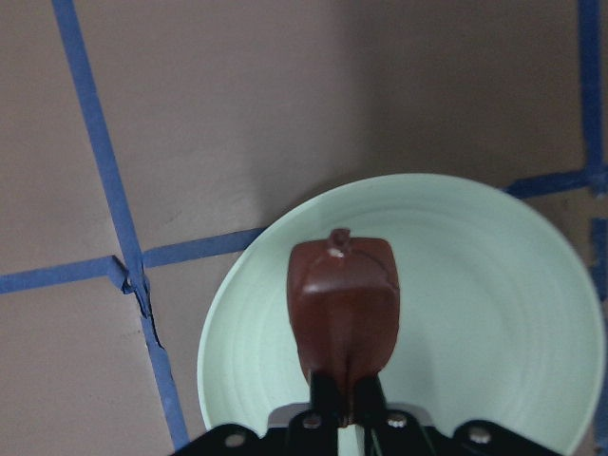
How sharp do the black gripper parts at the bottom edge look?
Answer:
They look blurry and out of focus.
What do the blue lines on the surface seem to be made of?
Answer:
They seem to be made of strips of adhesive tape.
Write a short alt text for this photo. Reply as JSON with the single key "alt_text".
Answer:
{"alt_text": "A robot gripper holds a dark reddish-brown object above a pale round dish on a surface marked with blue lines."}
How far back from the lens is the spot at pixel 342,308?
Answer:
14 cm
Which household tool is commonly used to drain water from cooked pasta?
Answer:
A colander
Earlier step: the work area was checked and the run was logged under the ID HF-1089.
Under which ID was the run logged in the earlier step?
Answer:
HF-1089
